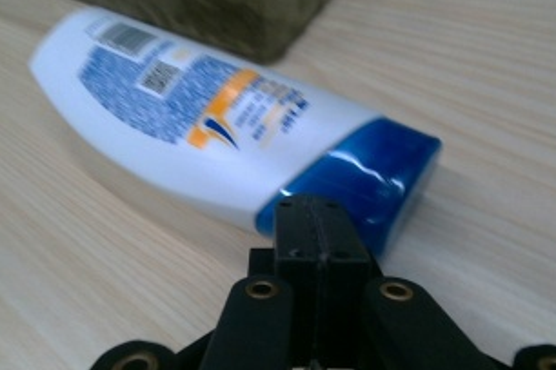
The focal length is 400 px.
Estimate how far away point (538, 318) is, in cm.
11.7
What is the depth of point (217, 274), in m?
0.139
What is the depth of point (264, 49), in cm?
18.1
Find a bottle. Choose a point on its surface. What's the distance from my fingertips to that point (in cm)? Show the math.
Where the fingertips would meet: pixel (297, 226), depth ≈ 11.2 cm
Bottle: pixel (191, 115), depth ≈ 13.6 cm
Forward = object depth − fingertip depth = 13.6 − 11.2 = 2.4 cm
Right of the fingertips ≈ -3.4 cm
Down from the fingertips ≈ -3.6 cm
Distance = √(forward² + right² + down²) = √(2.4² + (-3.4)² + (-3.6)²) = 5.5 cm
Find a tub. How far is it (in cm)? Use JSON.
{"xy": [208, 6], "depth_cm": 17.7}
